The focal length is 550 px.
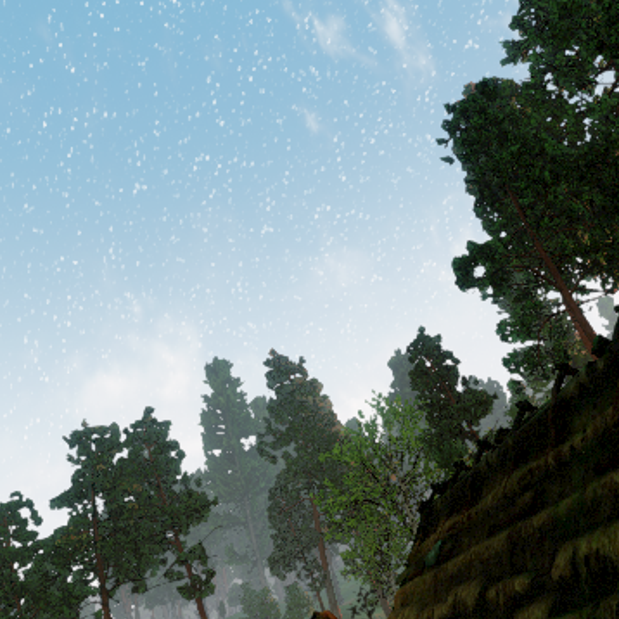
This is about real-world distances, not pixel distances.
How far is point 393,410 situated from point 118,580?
37.4 metres

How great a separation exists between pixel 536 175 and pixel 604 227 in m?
5.90

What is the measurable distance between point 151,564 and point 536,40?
70.5 meters

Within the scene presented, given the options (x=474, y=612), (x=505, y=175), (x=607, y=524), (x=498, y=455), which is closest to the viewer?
(x=607, y=524)

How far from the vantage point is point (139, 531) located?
231ft

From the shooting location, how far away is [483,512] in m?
10.4

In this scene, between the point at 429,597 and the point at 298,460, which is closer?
the point at 429,597

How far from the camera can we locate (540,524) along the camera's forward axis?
294 inches

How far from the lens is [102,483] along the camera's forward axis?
69645mm

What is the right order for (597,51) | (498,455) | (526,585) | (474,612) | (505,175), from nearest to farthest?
1. (526,585)
2. (474,612)
3. (498,455)
4. (597,51)
5. (505,175)

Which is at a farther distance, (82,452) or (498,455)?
(82,452)

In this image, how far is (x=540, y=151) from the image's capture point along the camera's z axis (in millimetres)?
37709

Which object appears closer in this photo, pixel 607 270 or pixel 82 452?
pixel 607 270

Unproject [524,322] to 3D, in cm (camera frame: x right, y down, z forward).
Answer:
(1545, 90, 3726)

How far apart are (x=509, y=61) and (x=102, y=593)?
238 ft

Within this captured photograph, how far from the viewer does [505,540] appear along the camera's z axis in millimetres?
8458

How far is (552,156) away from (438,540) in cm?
3010

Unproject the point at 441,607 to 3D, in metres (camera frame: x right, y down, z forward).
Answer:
(2.57, 5.65, 10.24)

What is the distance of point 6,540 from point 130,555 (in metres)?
13.0

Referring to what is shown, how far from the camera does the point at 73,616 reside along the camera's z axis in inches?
2359

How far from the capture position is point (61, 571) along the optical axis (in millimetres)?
62753

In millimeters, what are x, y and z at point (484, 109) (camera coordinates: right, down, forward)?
(14182, -15990, 42237)

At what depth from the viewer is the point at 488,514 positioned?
34.3 feet
